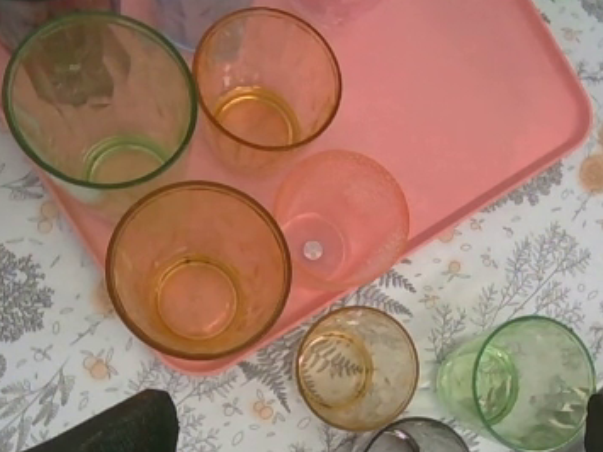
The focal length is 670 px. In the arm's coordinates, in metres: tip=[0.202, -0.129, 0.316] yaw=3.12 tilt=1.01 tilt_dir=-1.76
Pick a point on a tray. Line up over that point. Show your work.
Tray: at (496, 102)
Going straight down, the gripper lands at: (262, 403)
Gap right in the picture ≈ 0.172 m
Gap up in the picture ≈ 0.230 m
Picture right, in the arm's axes = (cos(yaw), sin(yaw)) = (cos(3.12), sin(3.12)) = (-1.000, 0.022)
Picture up, in the arm's axes = (-sin(yaw), cos(yaw)) = (-0.022, -1.000)
Move = gap right * picture right + gap up * picture up = 0.172 * (-1.000, 0.022) + 0.230 * (-0.022, -1.000) = (-0.177, -0.226) m
Target = tip + move = (0.202, -0.129) + (-0.177, -0.226) = (0.025, -0.355) m
Length of the move = sqrt((-0.177)^2 + (-0.226)^2) = 0.287 m
Lined up before the move (within 0.02 m)? 0.287 >= 0.02, so no
